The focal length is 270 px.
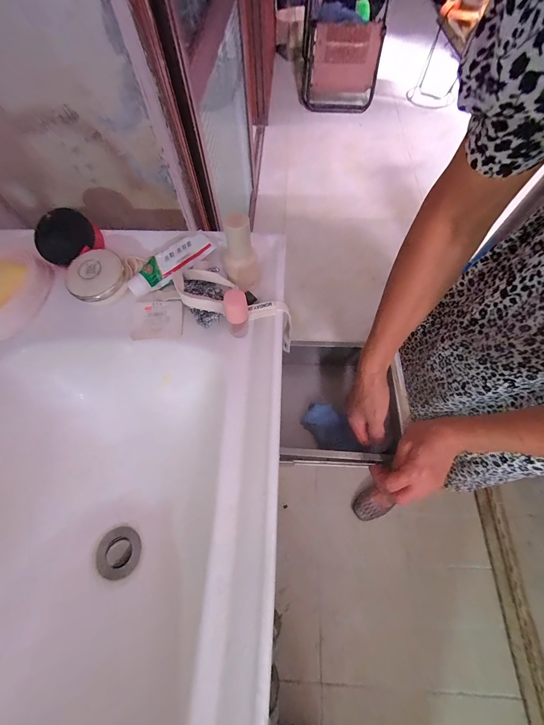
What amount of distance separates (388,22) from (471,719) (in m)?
3.063

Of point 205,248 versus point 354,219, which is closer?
point 205,248

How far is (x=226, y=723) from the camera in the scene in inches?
7.76

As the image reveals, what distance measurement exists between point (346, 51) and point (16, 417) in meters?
2.296

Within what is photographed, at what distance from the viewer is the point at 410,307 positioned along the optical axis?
0.352 m

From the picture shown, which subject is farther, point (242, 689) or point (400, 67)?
point (400, 67)

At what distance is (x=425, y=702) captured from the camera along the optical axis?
30.24 inches

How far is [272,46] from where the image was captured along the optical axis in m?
1.701

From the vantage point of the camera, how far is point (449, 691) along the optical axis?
76.6 cm

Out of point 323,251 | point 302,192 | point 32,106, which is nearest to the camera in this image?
point 32,106

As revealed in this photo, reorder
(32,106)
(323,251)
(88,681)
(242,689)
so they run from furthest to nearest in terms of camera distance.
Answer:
(323,251) → (32,106) → (88,681) → (242,689)

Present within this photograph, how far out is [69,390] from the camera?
0.355 meters

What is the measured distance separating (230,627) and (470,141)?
46.0cm

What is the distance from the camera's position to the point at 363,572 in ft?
2.852

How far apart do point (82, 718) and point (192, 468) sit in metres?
0.240

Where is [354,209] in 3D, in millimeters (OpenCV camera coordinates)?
(455, -844, 1510)

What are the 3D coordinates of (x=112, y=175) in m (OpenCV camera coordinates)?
(-0.228, -0.267, 0.390)

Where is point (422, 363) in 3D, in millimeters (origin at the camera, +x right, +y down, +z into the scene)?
(332, 1, 602)

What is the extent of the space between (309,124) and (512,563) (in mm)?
2261

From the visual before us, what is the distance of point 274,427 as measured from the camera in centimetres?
26.6

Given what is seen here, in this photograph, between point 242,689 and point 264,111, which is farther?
point 264,111

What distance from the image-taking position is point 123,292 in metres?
0.340

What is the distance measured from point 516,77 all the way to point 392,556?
1.094 metres
